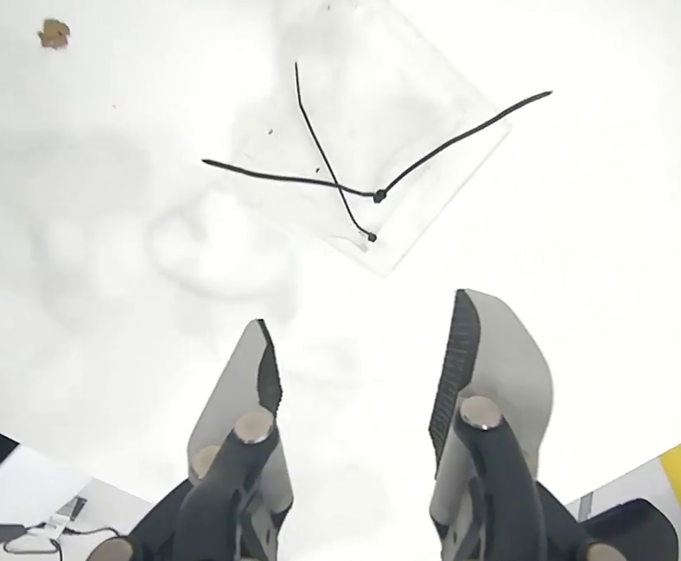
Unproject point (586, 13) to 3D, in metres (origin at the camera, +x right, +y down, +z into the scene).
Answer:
(0.119, -0.131, 0.193)

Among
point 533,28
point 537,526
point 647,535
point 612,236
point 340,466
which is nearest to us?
point 537,526

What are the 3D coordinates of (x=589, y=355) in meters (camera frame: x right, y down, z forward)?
(0.201, 0.062, 0.321)

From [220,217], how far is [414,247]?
0.370ft

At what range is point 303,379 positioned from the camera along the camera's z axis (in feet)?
0.988

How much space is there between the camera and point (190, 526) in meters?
0.065

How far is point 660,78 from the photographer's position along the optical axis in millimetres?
211

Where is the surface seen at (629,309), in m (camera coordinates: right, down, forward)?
(0.220, 0.023, 0.299)

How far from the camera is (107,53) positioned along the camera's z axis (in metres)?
0.192

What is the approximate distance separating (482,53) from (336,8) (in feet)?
0.241

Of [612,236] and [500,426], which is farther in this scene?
[612,236]

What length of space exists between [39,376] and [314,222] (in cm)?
20.1

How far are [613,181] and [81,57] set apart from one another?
0.947 ft

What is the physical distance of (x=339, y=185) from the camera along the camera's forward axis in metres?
0.233

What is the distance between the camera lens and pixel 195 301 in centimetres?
26.1

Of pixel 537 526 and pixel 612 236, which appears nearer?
pixel 537 526

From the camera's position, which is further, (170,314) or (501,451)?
(170,314)

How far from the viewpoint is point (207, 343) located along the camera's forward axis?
0.277m

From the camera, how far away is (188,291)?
25.6 centimetres

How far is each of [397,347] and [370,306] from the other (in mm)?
41

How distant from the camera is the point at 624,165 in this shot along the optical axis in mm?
238

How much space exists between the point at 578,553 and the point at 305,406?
26.5cm

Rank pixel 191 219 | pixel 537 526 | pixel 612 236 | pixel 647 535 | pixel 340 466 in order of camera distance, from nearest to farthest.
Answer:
pixel 537 526, pixel 191 219, pixel 612 236, pixel 340 466, pixel 647 535
